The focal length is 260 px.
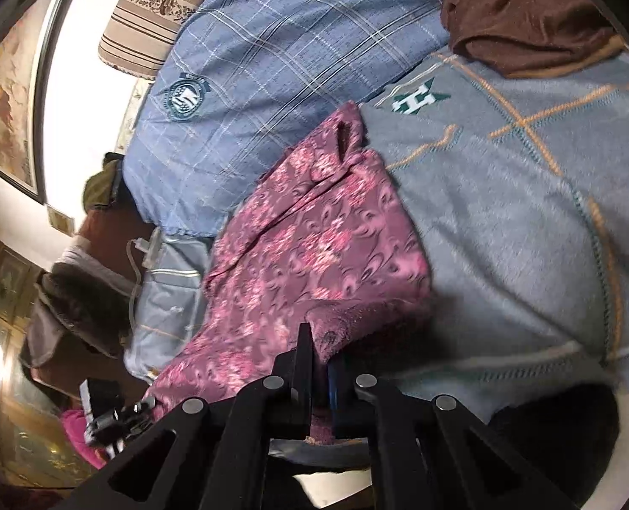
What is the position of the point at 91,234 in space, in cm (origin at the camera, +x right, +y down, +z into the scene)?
(-86.1, -8.7, 74.1)

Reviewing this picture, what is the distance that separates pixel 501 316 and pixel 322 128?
36.8 centimetres

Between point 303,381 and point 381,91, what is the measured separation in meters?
0.488

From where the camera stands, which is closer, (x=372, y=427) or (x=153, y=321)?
(x=372, y=427)

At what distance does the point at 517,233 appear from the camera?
0.135m

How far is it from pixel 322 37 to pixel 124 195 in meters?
0.949

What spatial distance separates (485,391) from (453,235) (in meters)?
0.113

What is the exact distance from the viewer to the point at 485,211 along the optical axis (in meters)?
0.160

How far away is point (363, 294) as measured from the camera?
217 mm

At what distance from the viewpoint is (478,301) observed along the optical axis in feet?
0.474

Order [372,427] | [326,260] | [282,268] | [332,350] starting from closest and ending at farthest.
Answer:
[372,427] → [332,350] → [326,260] → [282,268]

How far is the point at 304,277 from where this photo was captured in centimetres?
29.0

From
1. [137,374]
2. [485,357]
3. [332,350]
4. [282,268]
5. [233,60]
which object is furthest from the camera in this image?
[137,374]

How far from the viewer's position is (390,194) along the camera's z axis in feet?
0.765

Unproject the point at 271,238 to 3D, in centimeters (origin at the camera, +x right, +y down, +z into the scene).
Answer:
(-6.5, -2.4, 39.4)

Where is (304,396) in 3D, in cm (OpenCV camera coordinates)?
(-0.3, 4.6, 7.6)

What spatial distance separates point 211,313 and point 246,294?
0.152 meters

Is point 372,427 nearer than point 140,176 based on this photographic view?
Yes

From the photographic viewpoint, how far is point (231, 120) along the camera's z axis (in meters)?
0.527

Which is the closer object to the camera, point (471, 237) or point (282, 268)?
point (471, 237)

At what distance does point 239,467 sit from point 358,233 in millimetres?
224

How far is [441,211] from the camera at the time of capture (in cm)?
19.2

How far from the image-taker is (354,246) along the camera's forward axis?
248 millimetres
